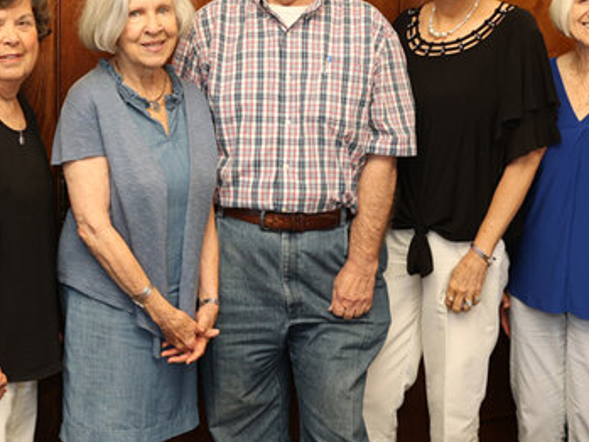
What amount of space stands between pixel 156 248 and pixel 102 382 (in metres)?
0.33

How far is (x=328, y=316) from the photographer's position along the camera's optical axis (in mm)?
2373

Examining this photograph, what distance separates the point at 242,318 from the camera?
7.66 ft

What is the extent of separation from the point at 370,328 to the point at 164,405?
0.54 m

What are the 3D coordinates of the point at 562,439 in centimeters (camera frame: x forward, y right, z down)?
(272, 71, 59)

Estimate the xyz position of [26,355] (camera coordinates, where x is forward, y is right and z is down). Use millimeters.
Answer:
(2062, -576, 288)

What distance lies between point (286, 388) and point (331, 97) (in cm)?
77

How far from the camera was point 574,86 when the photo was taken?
2.58 m

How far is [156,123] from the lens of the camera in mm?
2164

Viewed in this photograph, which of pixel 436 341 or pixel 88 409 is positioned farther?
pixel 436 341

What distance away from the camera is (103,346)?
7.11 ft

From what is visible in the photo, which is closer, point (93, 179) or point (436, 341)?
point (93, 179)

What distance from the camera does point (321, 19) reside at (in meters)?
2.32

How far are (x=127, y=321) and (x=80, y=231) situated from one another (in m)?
0.23

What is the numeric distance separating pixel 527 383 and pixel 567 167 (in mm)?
591

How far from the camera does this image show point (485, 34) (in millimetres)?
2451

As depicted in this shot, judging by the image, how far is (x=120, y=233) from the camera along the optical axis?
7.02ft

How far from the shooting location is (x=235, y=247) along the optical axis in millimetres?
2306

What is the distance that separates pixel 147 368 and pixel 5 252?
0.43m

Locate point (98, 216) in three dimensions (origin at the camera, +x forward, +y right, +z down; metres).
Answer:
(2.09, -0.42, -0.01)

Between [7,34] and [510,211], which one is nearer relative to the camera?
[7,34]
